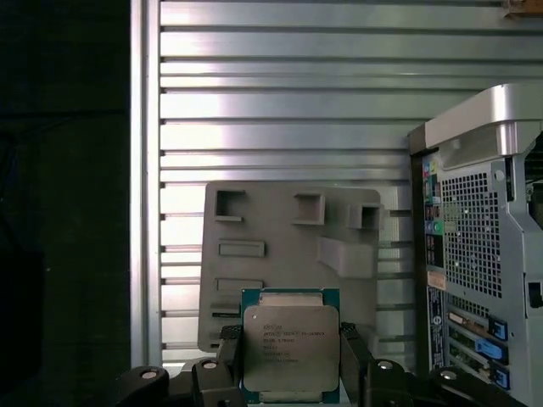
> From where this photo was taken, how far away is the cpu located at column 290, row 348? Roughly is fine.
149 mm
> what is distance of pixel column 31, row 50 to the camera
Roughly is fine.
1216 mm
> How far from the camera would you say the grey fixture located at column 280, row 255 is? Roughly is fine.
415 mm
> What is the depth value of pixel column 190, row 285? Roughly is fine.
416 mm
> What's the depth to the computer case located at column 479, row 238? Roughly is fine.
313 mm
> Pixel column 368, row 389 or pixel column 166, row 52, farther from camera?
pixel column 166, row 52
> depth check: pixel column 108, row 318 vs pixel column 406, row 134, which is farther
pixel column 108, row 318
